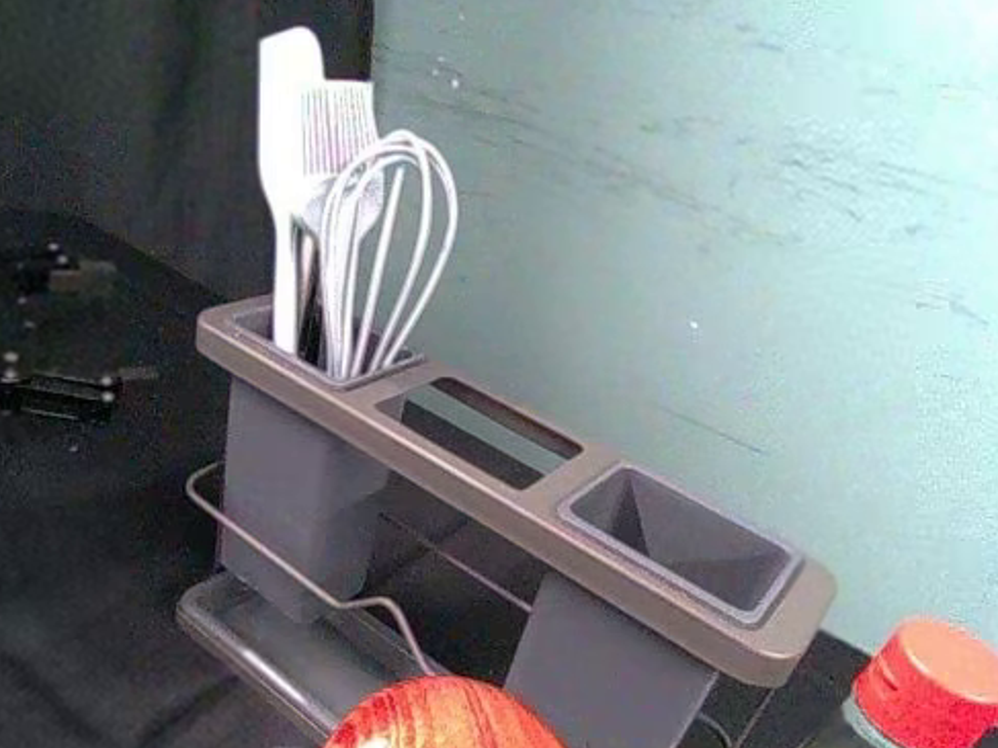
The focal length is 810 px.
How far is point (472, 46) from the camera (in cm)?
80.4
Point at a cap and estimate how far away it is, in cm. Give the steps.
Location: (935, 689)
Edge pixels: (895, 741), (979, 638)
Span in the image = √((979 − 895)² + (741 − 638)²) = 133 px
Real span ≈ 3.5 cm
Distance = focal length × real span ÷ span in the image = 810 × 3.5 ÷ 133 = 21.3 cm
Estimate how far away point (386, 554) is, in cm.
46.4
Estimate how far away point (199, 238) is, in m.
0.940
